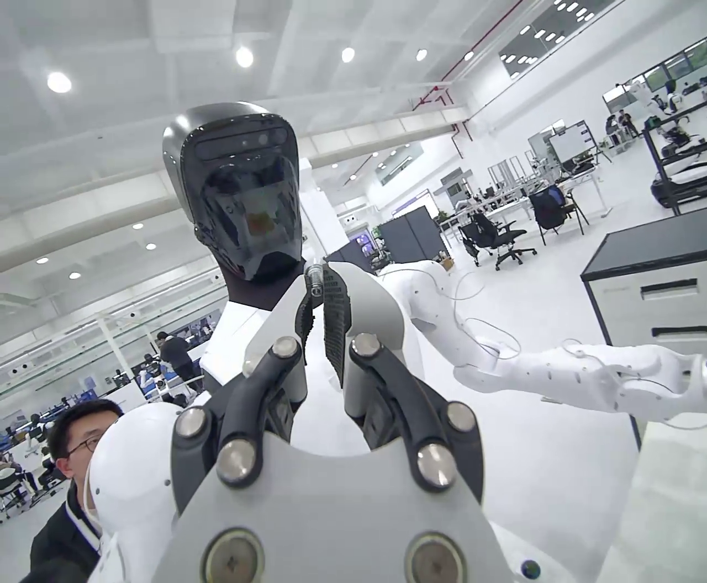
Prompt: Depth to the spot at pixel 342,24, please.
A) 3.7 meters
B) 5.9 meters
Response: A

Prompt: Depth to the spot at pixel 267,261, please.
A) 0.1 meters
B) 0.2 meters
C) 0.8 meters
D) 0.4 meters
Response: D

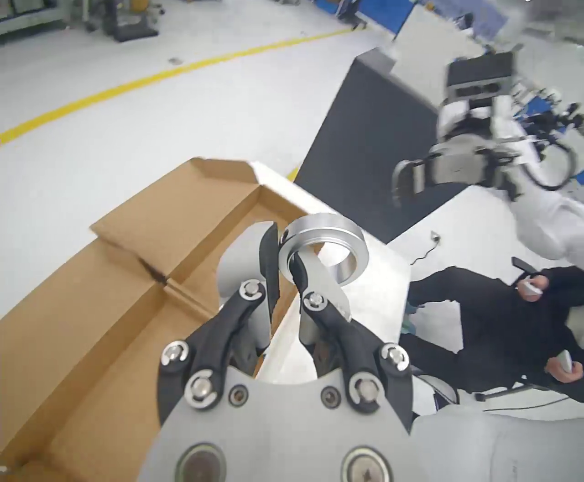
Prompt: Depth to the spot at pixel 416,90, please.
A) 0.6 meters
B) 0.9 meters
C) 0.4 meters
Response: B

Prompt: Depth to the spot at pixel 103,436, please. A rough figure will do.
Response: 0.3 meters

